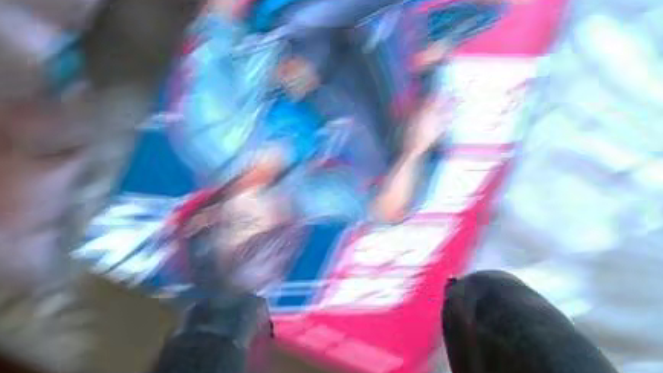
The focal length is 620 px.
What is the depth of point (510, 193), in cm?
25.9
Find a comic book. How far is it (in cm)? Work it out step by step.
Position in the image: (329, 144)
Edge pixels: (181, 52), (499, 186)
Span in the image = √((499 − 181)² + (186 − 52)²) = 345 px
True span ≈ 14.3 cm
Depth = focal length × true span / span in the image = 620 × 14.3 / 345 = 25.7 cm
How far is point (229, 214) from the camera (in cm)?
25.2
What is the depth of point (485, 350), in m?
0.084
